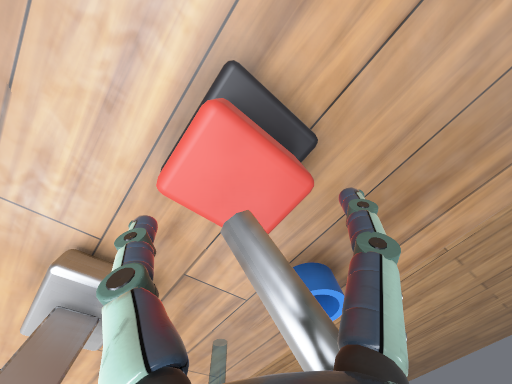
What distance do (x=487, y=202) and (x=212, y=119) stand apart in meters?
0.425

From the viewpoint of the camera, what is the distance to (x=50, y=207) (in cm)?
24.0

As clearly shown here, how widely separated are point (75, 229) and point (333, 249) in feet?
1.248

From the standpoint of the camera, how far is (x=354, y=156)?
0.784 ft

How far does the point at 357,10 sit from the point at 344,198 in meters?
0.198

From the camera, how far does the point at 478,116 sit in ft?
0.746

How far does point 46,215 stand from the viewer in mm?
244

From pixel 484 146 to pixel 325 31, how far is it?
10.20 inches

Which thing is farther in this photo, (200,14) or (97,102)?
(97,102)

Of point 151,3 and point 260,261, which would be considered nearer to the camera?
point 260,261

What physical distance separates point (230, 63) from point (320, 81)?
0.096m

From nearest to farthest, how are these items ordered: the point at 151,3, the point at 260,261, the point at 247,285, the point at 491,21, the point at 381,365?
1. the point at 381,365
2. the point at 260,261
3. the point at 151,3
4. the point at 491,21
5. the point at 247,285

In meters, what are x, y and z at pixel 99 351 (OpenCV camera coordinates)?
(-0.329, 0.336, 0.397)

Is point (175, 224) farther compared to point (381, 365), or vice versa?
point (175, 224)

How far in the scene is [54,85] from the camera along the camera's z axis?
182mm

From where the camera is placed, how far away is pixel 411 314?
1.867 meters

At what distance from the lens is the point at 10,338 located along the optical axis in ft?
1.164

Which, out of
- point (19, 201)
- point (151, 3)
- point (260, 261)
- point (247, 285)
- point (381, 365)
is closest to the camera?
point (381, 365)

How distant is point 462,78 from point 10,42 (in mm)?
443

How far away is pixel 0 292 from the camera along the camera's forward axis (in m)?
0.300

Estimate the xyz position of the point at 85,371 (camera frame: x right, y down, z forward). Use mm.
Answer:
(-389, 409, 430)

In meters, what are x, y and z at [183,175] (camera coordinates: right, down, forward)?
(-0.049, -0.011, 0.129)

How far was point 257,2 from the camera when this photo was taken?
16.6 cm
